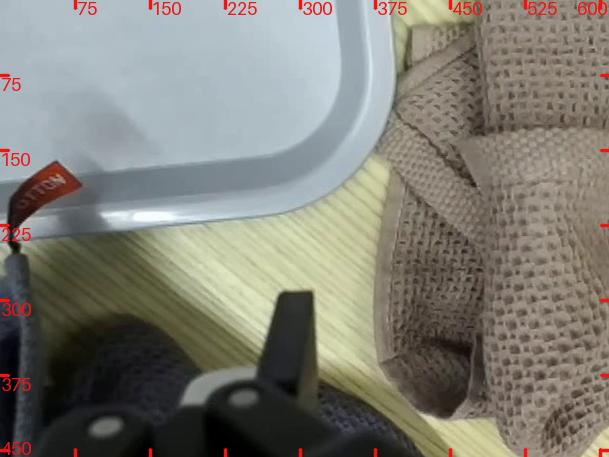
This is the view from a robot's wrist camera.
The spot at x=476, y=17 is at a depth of 267 millimeters.
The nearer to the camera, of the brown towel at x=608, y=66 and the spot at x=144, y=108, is the brown towel at x=608, y=66.
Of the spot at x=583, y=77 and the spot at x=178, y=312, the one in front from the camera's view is the spot at x=583, y=77.
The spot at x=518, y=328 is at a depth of 247 millimeters.
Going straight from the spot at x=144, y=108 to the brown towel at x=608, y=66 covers 172 millimeters.
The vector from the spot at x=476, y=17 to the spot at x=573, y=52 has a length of 36 millimeters.
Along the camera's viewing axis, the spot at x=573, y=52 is 254 millimeters out.
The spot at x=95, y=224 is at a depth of 310 millimeters.
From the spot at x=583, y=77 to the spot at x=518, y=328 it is 86 millimeters.
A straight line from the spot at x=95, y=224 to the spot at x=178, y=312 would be 55 millimeters long.
